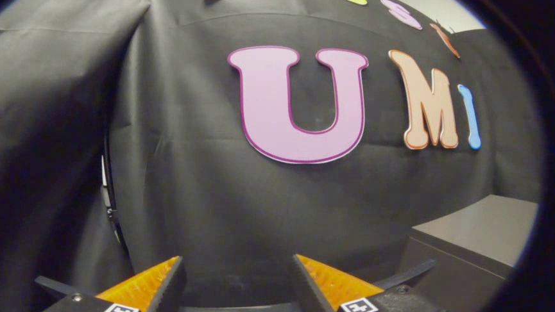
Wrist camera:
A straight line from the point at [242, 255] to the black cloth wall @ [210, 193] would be 17.9 cm long.
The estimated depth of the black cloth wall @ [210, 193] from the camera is 40.2 cm.
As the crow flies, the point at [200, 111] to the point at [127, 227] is 29.6 cm.
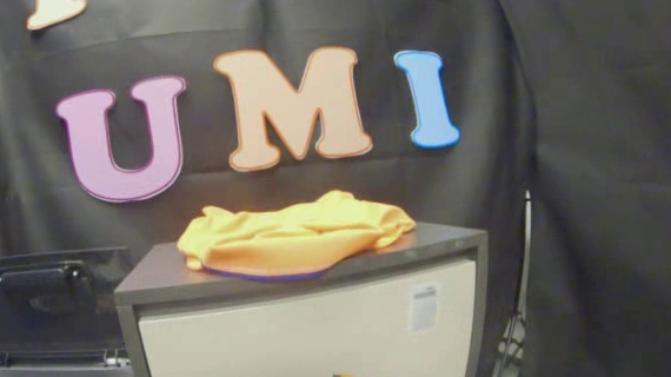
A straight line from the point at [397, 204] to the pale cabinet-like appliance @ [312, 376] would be 62.0 cm long.
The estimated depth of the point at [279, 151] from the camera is 79.4 cm.
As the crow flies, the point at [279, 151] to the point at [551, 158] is 77.3 cm.
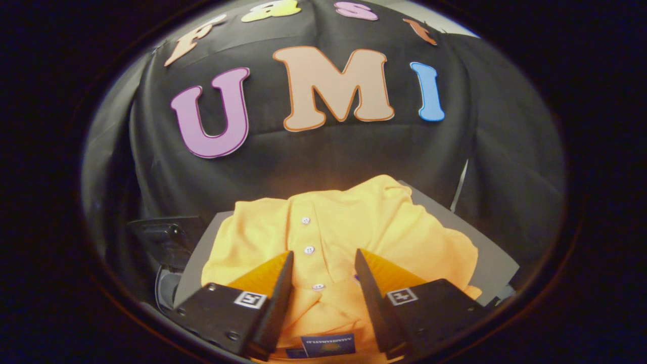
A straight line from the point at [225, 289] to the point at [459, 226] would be 24.8 cm long.
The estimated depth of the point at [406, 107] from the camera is 42.2 cm.
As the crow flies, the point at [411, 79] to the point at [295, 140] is 44.4 cm.
